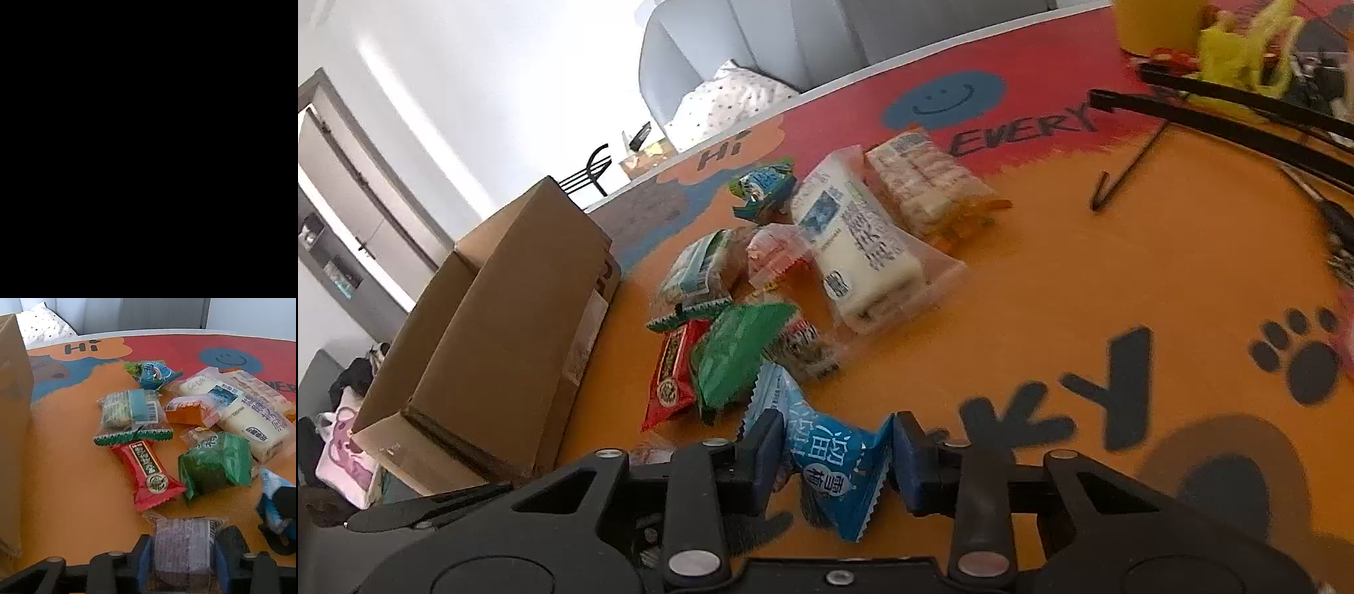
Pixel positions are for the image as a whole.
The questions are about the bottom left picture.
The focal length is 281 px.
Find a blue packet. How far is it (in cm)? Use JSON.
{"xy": [270, 515], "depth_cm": 16.6}
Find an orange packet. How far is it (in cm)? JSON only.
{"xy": [191, 410], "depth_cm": 22.7}
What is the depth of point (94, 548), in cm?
16.4
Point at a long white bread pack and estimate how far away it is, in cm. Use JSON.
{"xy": [248, 412], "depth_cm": 23.5}
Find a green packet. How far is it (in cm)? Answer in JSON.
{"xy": [217, 461], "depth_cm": 17.6}
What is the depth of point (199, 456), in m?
0.182
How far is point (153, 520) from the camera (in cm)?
18.1
